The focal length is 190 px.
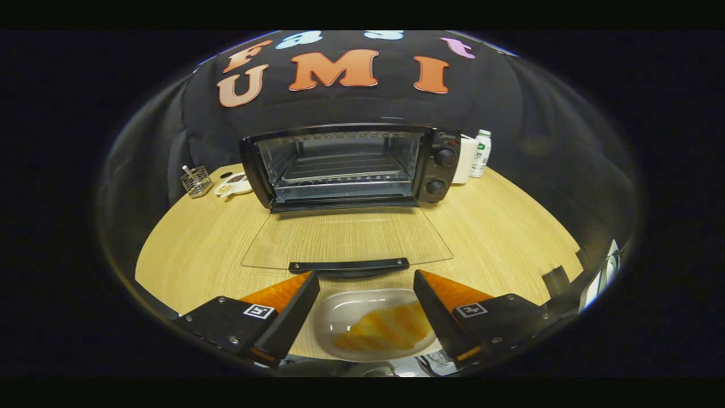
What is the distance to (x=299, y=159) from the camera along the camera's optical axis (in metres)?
0.469

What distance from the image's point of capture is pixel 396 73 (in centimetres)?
56.3

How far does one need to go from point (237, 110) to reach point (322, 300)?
100.2 centimetres

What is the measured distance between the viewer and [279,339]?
0.062m

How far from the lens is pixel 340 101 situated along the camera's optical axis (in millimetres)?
659

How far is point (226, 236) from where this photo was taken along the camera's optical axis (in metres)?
0.299

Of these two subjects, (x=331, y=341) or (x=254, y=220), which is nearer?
(x=331, y=341)

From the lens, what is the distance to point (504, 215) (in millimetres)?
376

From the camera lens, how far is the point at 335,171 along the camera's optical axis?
14.71 inches

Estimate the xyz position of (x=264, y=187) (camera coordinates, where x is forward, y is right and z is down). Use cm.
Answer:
(31.3, -19.6, -5.2)

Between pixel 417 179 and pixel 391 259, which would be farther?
pixel 417 179

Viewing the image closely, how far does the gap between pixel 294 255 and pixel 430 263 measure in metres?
0.218

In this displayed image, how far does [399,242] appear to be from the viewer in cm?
31.0

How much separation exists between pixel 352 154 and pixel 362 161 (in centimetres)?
9.2

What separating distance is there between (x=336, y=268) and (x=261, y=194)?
234 millimetres

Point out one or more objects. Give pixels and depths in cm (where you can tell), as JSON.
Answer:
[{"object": "white dish", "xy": [345, 311], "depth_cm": 19.4}, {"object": "black handle", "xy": [348, 266], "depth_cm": 20.9}, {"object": "black toaster oven", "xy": [352, 168], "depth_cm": 39.8}, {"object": "small wire basket", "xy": [196, 181]}, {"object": "wooden table", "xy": [498, 227], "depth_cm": 33.7}, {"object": "white container", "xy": [467, 160], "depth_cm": 41.5}]

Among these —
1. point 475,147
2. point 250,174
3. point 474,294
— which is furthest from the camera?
point 475,147

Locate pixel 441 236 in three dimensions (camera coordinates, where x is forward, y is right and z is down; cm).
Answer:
(32.1, 13.8, 5.3)
